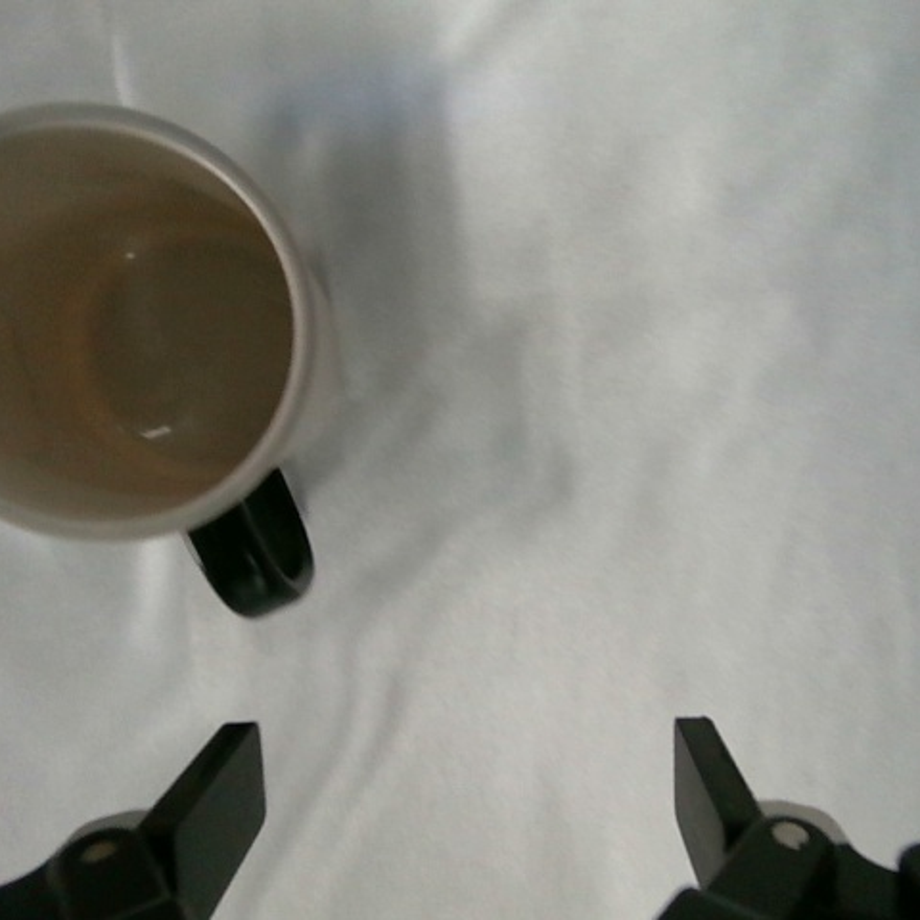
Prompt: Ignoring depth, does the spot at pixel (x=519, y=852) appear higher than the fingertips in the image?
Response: no

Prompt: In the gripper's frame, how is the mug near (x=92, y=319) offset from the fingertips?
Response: left 11.8cm, up 9.6cm and forward 7.4cm

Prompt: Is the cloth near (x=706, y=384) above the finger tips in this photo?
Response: yes

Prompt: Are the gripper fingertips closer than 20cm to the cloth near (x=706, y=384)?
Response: yes

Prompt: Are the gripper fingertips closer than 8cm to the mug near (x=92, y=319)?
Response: no

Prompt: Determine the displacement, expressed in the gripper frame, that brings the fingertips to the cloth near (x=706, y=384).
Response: right 7.7cm, up 7.6cm and forward 10.4cm

